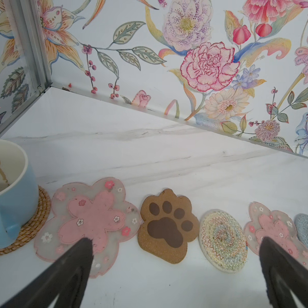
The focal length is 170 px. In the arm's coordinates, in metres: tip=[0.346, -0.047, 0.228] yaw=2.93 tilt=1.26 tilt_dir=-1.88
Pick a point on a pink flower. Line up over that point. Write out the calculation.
Pink flower: pixel (92, 221)
Going straight down, the gripper lands at: (129, 301)
Offset right in the picture ≈ -0.079 m
Offset up in the picture ≈ 0.096 m
Picture right, in the arm's axes = (cos(yaw), sin(yaw)) = (cos(2.93), sin(2.93)) = (-0.978, 0.210)
Picture up, in the arm's axes = (-sin(yaw), cos(yaw)) = (-0.210, -0.978)
Move = offset right × picture right + offset up × picture up = -0.079 × (-0.978, 0.210) + 0.096 × (-0.210, -0.978) = (0.057, -0.110) m
New position = tip + move = (0.346, -0.047) + (0.057, -0.110) = (0.403, -0.157) m
Distance to move = √(0.057² + (-0.110)²) = 0.124 m
Lined up already (within 0.02 m)? 0.124 ≥ 0.02, so no
